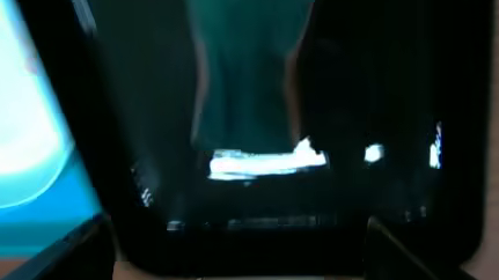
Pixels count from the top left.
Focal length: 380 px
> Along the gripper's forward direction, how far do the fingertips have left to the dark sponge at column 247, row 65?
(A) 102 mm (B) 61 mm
(A)
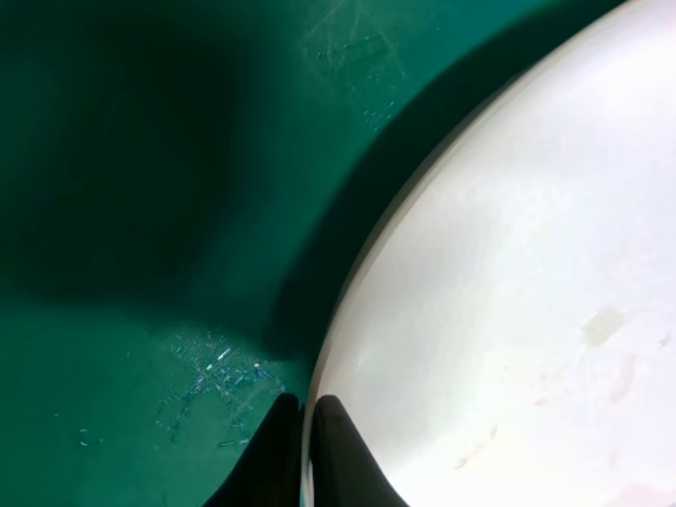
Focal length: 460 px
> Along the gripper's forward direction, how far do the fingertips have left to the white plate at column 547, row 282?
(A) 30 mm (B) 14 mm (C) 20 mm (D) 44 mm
(A)
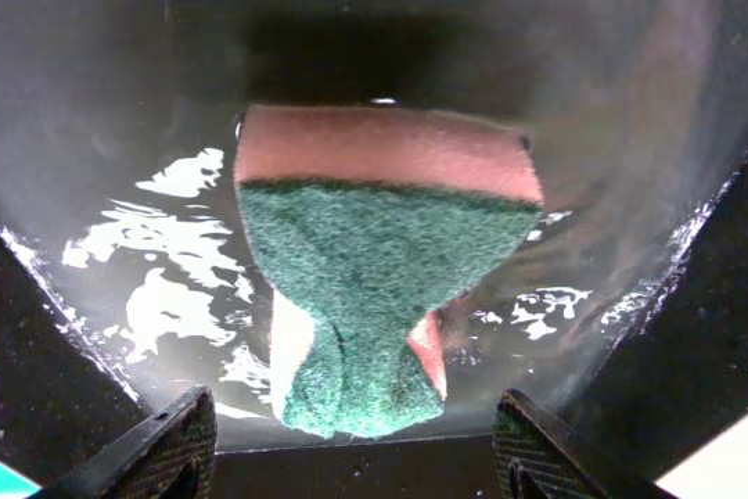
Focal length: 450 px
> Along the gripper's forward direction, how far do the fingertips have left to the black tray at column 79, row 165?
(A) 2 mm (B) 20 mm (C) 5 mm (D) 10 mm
(B)
